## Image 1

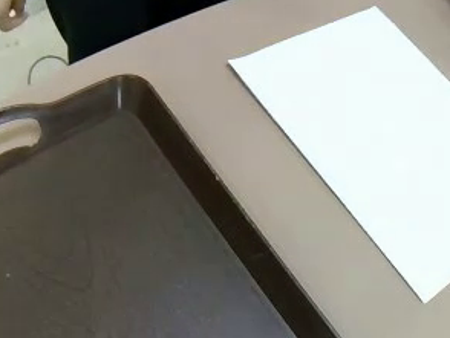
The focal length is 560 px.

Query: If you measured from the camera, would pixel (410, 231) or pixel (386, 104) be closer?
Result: pixel (410, 231)
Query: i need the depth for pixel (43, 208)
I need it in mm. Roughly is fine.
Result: 444 mm
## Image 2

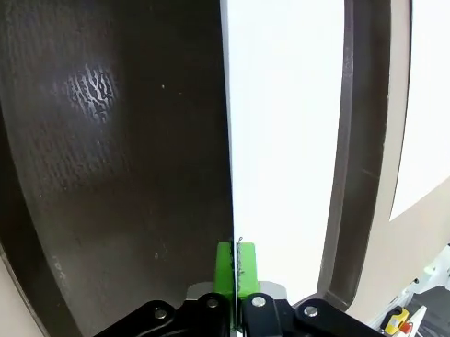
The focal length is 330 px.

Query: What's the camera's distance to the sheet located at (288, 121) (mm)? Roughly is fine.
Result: 232 mm
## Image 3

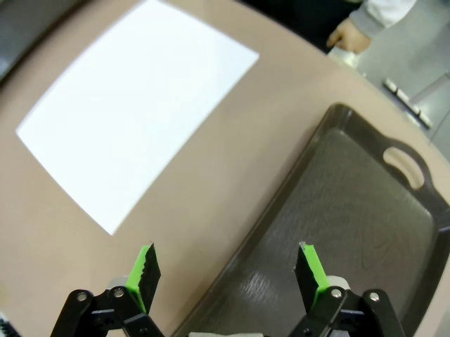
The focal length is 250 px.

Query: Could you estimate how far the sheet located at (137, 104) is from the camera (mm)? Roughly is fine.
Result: 288 mm
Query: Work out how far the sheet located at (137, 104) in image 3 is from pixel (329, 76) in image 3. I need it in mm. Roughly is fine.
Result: 267 mm
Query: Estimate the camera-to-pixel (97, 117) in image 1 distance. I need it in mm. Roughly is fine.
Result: 492 mm
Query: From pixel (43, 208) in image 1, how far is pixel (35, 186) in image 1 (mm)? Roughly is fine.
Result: 23 mm
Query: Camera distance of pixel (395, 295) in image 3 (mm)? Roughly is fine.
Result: 263 mm
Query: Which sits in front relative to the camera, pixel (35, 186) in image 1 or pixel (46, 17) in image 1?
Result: pixel (35, 186) in image 1
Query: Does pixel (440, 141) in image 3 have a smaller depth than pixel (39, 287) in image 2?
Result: no
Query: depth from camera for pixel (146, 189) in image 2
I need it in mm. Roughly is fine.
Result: 190 mm
